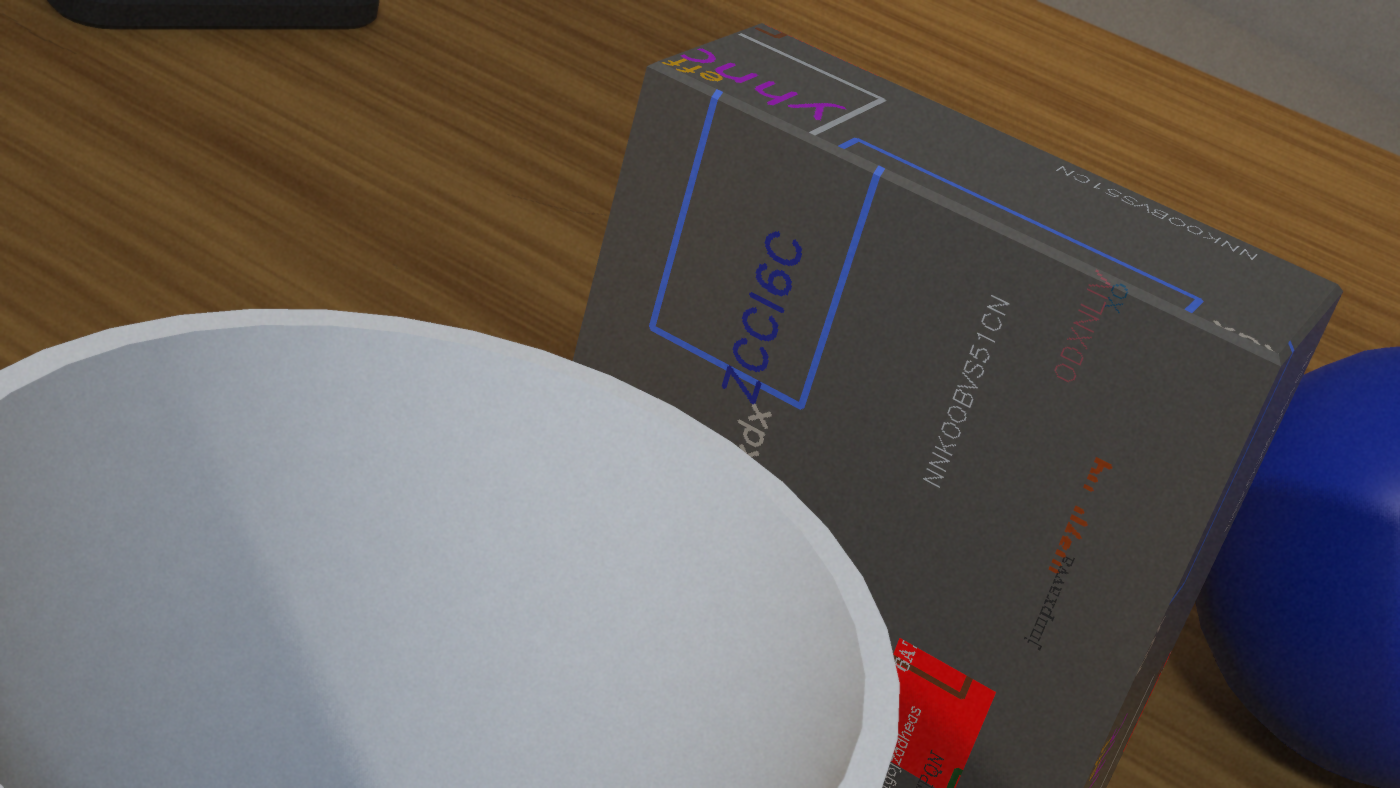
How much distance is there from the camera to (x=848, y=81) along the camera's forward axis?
0.770 feet

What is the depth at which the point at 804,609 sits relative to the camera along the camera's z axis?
17.7 cm

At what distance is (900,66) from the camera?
1.715 feet

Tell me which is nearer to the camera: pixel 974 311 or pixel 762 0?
pixel 974 311

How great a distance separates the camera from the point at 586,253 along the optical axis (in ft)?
1.257

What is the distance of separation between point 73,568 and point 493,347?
0.045 meters

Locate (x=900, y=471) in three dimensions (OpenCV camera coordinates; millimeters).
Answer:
(23, 9, 225)

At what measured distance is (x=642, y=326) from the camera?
237 mm

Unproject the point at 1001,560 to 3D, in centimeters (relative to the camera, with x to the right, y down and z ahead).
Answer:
(3.5, 1.9, 22.2)

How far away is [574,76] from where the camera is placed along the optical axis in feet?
1.507

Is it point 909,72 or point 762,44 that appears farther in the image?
point 909,72

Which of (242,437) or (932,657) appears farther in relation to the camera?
(932,657)

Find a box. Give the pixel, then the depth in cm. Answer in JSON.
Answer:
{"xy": [954, 382], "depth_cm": 21.8}

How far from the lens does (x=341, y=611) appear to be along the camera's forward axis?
202 millimetres

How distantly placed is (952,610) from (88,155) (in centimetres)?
21.3

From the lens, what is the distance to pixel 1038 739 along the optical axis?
228 mm

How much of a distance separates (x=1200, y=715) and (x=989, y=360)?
0.369ft

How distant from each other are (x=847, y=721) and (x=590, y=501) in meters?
0.044
